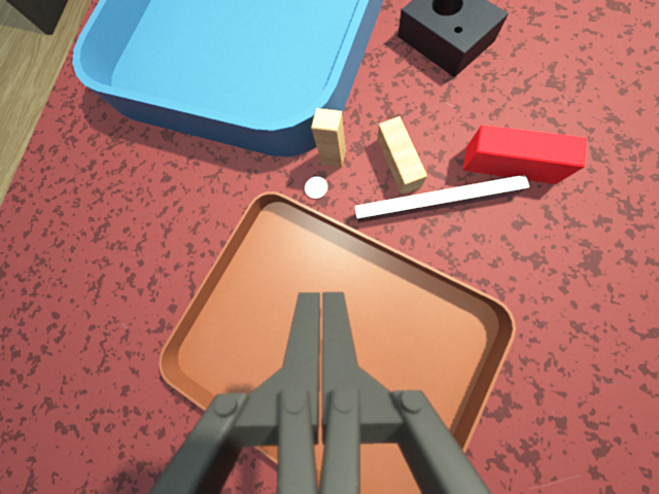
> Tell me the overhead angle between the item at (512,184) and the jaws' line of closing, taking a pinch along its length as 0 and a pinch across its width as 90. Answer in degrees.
8
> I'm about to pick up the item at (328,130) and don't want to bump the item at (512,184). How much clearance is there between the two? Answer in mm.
45
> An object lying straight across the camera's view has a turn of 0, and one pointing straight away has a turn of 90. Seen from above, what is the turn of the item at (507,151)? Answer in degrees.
13
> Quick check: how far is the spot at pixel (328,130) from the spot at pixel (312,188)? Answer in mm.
58
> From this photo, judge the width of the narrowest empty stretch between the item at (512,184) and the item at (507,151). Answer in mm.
5
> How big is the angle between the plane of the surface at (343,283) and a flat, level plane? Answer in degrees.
0
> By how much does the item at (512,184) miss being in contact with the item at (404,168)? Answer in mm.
8
